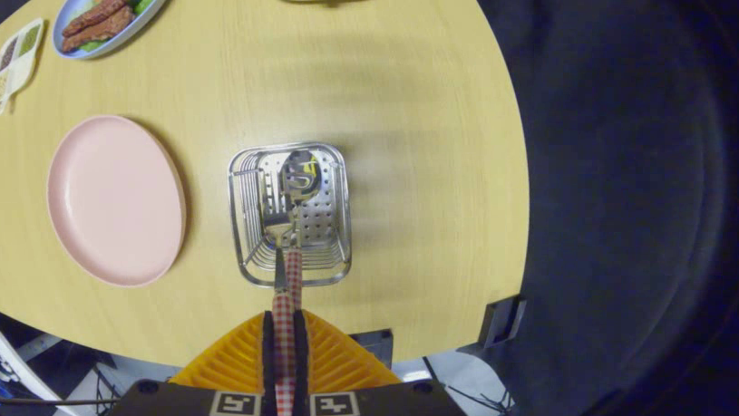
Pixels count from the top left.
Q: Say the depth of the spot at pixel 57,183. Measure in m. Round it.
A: 0.19 metres
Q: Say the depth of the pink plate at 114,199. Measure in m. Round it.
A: 0.23 metres
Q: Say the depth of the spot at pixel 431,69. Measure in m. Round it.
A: 0.27 metres
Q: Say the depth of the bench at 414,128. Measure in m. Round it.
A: 0.28 metres
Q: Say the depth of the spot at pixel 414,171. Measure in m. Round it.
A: 0.29 metres
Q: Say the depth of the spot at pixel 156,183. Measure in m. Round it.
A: 0.24 metres
